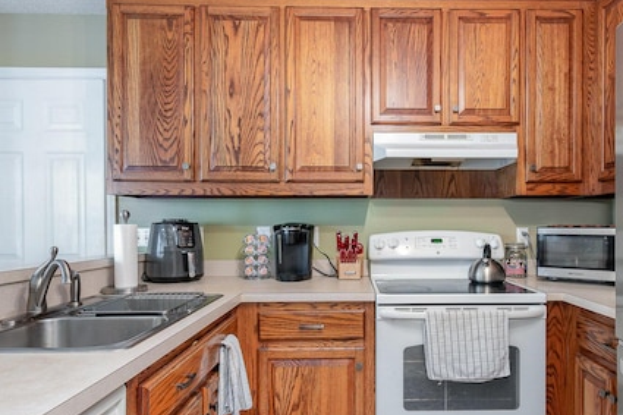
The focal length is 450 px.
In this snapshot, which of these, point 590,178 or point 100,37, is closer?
point 590,178

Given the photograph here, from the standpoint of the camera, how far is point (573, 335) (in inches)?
68.5

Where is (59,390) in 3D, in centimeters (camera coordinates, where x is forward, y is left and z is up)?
(81, 43, -31)

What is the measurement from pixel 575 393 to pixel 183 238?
6.28ft

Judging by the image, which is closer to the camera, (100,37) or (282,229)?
(282,229)

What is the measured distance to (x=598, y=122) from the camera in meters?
2.03

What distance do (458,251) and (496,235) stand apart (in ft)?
0.78

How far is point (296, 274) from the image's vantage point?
2268 millimetres

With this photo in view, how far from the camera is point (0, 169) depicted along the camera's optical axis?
270 centimetres

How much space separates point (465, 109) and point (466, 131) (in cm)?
11

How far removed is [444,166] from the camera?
2392mm

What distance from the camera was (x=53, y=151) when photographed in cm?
268

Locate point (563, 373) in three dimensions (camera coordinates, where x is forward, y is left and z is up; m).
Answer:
(1.76, -1.07, -0.70)

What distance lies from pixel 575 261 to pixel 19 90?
306 cm

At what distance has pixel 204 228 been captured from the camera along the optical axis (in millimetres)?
2578

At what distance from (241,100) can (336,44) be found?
532mm

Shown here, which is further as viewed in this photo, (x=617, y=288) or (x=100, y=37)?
(x=100, y=37)

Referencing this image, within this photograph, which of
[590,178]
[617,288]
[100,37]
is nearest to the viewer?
[617,288]

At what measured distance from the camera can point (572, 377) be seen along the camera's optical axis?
1.73 metres

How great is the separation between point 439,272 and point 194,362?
1435mm

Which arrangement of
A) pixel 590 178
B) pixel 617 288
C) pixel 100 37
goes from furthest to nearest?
pixel 100 37 > pixel 590 178 > pixel 617 288

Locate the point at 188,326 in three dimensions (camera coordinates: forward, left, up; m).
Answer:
(1.31, 0.34, -0.34)

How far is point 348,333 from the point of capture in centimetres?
188
